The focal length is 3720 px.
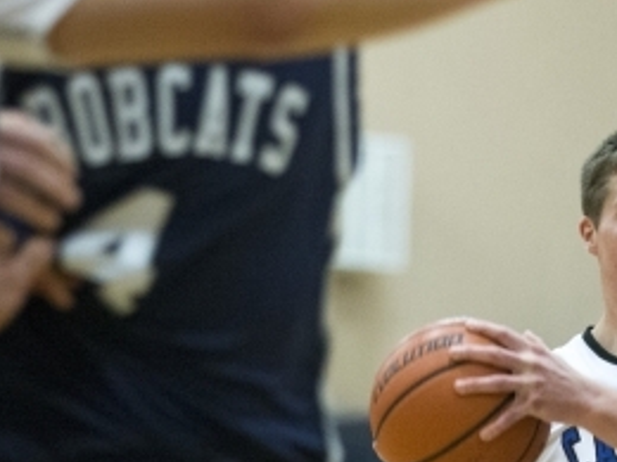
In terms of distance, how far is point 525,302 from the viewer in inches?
542

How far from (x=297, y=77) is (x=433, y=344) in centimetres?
343

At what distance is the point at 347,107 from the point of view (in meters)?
4.45

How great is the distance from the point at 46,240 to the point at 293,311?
1.15 feet

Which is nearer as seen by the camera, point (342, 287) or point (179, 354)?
point (179, 354)

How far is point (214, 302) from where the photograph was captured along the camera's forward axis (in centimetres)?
428

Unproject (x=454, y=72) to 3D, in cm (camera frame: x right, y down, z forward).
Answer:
(53, -58, 1352)

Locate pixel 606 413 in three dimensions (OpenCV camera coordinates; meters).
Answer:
(0.62, 0.38, 7.72)

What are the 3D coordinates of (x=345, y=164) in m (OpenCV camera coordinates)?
(0.04, -0.08, 4.43)

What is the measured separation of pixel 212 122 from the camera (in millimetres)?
4250

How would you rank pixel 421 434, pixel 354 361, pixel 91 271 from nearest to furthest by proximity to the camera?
pixel 91 271, pixel 421 434, pixel 354 361

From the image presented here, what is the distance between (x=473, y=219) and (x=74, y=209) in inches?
367

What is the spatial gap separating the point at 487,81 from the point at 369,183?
4.22 ft

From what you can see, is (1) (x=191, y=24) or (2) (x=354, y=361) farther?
(2) (x=354, y=361)

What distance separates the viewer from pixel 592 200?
9.49m

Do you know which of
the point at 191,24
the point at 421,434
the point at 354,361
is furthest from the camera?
the point at 354,361

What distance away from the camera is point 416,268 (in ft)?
42.5

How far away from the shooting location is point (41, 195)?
404cm

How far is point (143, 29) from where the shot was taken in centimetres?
345

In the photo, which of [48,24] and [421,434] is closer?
[48,24]

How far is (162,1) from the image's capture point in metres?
3.43

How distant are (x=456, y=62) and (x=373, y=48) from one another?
61 cm

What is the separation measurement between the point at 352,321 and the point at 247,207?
8.25m
